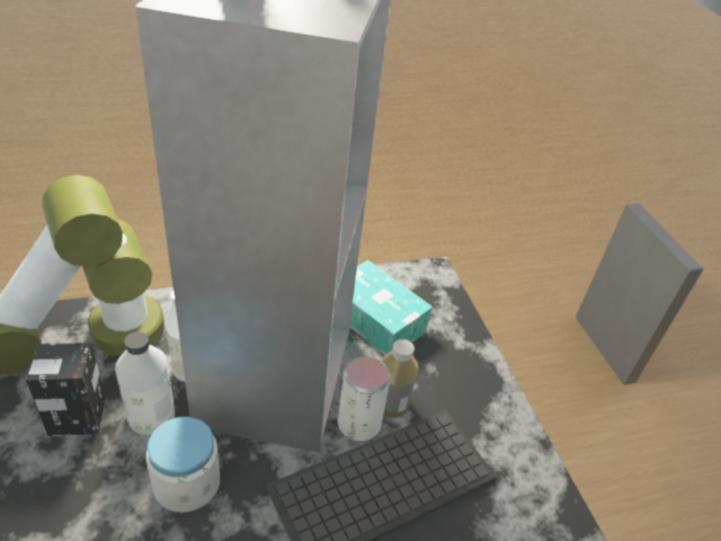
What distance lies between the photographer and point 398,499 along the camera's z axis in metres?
0.876

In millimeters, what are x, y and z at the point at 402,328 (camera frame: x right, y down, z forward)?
(69, 95, 1058)

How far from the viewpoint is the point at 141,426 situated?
36.21 inches

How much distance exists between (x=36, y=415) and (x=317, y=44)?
71.5cm

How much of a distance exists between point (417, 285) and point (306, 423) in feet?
1.391

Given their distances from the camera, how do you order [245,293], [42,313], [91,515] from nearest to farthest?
[245,293] → [91,515] → [42,313]

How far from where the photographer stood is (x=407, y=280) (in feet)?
4.068

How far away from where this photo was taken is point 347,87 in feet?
1.844

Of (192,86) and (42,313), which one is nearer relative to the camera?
(192,86)

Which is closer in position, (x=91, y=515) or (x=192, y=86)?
(x=192, y=86)

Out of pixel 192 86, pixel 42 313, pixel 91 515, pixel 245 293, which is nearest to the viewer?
pixel 192 86

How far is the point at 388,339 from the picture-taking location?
1064 millimetres

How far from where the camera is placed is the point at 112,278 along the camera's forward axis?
935mm

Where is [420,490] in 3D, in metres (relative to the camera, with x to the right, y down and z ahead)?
(0.083, 0.305, 0.890)

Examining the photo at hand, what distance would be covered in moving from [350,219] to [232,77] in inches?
12.34

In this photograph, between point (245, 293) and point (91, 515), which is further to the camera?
point (91, 515)

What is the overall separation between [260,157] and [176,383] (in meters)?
0.514

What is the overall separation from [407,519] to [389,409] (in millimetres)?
173

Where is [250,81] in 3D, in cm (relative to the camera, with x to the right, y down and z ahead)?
(-9.8, -16.9, 57.4)

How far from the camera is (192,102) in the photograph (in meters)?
0.598

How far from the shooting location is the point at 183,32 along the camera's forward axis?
55.5 cm

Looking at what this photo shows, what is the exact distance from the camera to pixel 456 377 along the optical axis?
107.0 centimetres

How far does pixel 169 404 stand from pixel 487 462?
1.551 feet
